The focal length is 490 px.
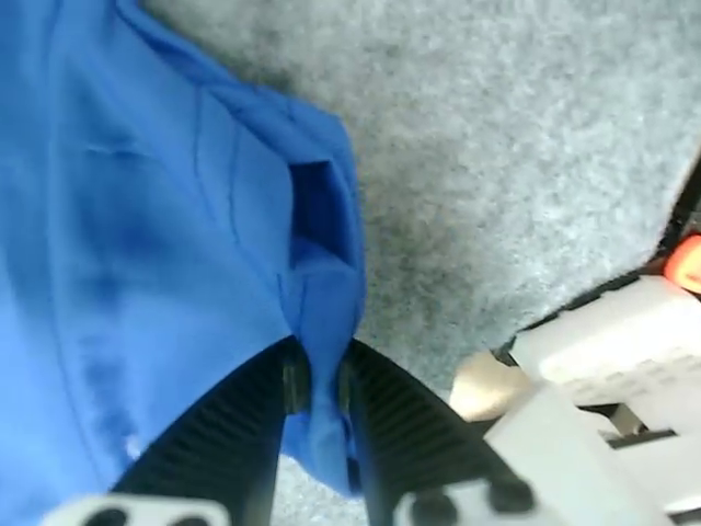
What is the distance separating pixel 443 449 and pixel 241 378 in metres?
0.047

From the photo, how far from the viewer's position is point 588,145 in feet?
0.454

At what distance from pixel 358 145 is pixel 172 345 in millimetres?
73

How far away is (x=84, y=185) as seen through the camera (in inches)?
4.33

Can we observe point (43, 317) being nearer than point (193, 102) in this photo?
No

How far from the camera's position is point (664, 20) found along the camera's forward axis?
0.125m

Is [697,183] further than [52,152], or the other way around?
[697,183]

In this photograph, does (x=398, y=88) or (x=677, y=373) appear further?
(x=677, y=373)

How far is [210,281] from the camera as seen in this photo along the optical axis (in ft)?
0.418

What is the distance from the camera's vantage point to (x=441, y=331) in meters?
0.162

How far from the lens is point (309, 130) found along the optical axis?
0.111 meters

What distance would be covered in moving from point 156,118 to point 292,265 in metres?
0.044

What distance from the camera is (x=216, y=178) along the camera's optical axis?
10.7cm

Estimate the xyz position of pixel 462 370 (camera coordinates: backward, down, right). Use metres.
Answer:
(-0.173, 0.037, 0.040)

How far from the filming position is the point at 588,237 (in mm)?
155

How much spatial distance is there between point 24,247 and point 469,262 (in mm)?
117

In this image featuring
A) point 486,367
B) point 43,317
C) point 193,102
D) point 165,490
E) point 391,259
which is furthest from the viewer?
point 486,367

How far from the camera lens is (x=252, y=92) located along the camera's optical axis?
0.106 metres

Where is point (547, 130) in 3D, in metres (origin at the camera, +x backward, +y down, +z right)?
(-0.133, -0.036, 0.053)

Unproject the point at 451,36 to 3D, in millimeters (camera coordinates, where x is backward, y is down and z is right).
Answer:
(-116, -53, 24)

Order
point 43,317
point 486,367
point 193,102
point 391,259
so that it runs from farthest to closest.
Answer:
1. point 486,367
2. point 391,259
3. point 43,317
4. point 193,102

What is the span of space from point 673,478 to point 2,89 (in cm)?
19.5

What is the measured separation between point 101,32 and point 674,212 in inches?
6.46
